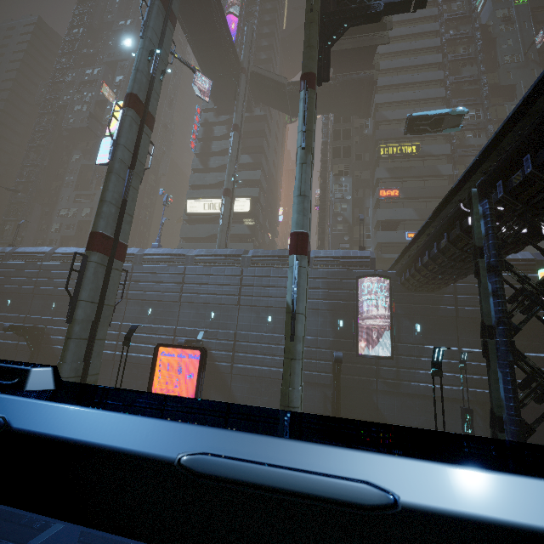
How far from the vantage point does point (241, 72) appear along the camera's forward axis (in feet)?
118

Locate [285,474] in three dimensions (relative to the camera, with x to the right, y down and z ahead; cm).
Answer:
(4, 57, 76)

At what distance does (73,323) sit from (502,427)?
17.9 m

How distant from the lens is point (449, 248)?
13.8 metres

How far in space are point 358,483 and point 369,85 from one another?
4325 centimetres

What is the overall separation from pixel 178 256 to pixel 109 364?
12.4 meters

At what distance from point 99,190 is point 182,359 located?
42.7 meters

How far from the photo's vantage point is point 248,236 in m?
40.9

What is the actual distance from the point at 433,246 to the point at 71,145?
6898 centimetres

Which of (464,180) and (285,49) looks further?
(285,49)

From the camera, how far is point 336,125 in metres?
40.8

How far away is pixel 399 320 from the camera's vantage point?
73.1 feet

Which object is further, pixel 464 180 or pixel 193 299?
pixel 193 299

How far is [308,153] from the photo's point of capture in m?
13.2

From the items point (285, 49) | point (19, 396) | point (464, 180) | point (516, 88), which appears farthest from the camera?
point (285, 49)

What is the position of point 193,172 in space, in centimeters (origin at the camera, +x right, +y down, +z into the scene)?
(-1434, -1806, 4959)

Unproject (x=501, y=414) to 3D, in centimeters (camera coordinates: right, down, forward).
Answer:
(767, 475, 908)

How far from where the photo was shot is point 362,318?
901 inches

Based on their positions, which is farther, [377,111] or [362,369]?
[377,111]

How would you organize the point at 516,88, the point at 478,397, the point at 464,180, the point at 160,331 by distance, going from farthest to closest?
the point at 516,88
the point at 160,331
the point at 478,397
the point at 464,180

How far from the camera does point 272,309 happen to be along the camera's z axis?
2458 cm

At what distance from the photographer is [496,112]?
3800cm

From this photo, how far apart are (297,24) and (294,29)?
51.8 inches
